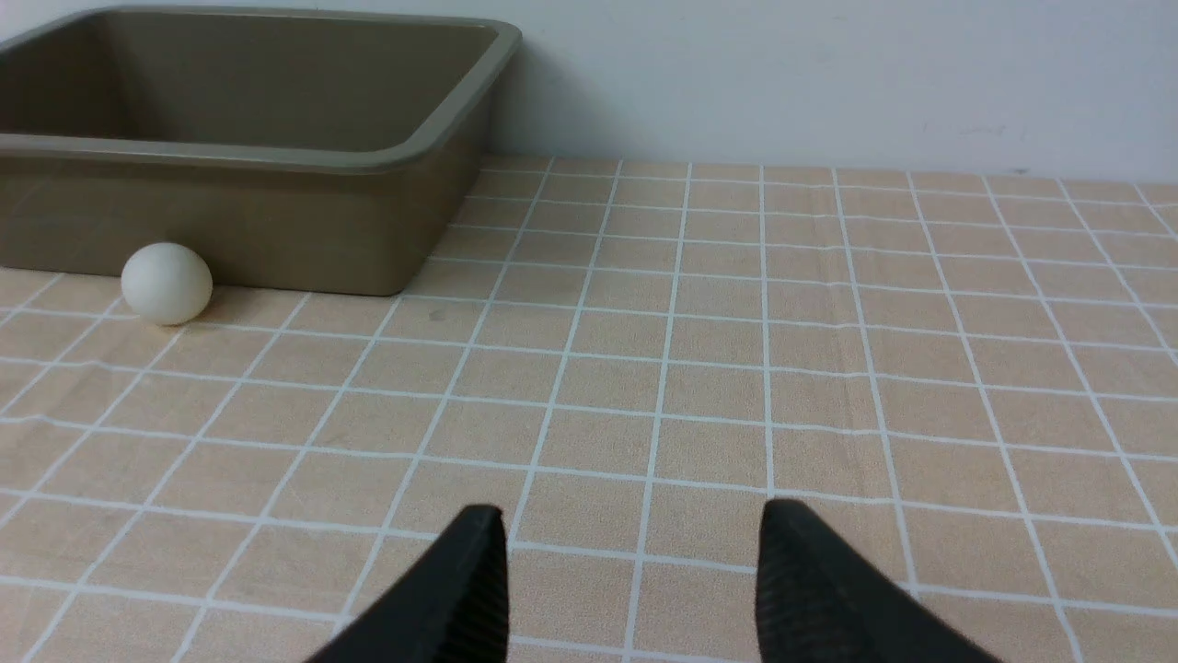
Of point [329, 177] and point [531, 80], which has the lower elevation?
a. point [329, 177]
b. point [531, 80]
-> b. point [531, 80]
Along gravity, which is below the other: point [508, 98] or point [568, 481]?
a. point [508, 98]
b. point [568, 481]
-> b. point [568, 481]
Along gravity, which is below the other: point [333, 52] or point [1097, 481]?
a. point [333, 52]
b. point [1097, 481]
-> b. point [1097, 481]
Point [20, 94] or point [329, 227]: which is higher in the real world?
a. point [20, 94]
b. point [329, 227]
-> a. point [20, 94]
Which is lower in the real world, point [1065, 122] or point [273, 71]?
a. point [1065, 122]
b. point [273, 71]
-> a. point [1065, 122]
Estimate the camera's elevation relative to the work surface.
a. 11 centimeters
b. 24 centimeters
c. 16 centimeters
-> b. 24 centimeters
